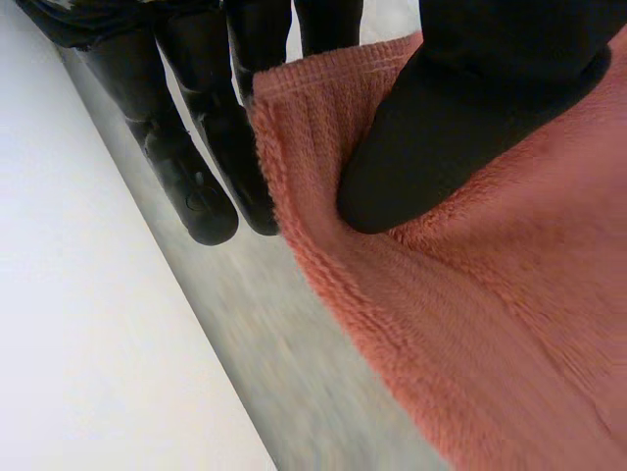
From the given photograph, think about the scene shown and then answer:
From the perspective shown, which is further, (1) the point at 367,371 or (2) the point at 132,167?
(2) the point at 132,167

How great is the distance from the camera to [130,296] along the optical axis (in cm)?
55.4

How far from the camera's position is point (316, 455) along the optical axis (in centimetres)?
53.5

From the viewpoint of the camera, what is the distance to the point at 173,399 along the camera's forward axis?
0.484 metres

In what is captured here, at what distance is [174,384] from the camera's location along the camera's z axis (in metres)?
0.502

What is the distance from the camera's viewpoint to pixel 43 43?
991 mm

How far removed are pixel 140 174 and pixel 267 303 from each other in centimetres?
42.2

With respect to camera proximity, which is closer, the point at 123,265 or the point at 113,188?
the point at 123,265

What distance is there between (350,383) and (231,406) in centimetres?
17.7

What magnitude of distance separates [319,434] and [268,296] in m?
0.219

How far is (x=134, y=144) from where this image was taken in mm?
845

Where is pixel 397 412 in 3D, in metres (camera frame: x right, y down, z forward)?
(0.112, 0.236, 0.519)

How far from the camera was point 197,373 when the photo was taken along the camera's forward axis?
0.552 m

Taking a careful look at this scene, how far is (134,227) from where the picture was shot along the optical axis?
0.704 metres

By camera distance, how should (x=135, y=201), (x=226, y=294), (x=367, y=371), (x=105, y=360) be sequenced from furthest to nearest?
(x=135, y=201) > (x=226, y=294) > (x=367, y=371) > (x=105, y=360)

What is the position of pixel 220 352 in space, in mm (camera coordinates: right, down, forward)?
(-153, 187, 629)

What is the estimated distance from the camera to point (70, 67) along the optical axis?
1.012 m

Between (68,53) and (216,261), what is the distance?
2.663 ft

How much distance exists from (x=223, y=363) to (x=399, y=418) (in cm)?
28.4

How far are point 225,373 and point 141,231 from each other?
30.9cm

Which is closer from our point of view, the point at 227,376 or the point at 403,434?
the point at 403,434

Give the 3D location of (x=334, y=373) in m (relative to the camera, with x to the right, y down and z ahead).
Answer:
(0.029, 0.196, 0.561)

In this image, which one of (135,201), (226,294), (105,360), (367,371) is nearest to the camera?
(105,360)
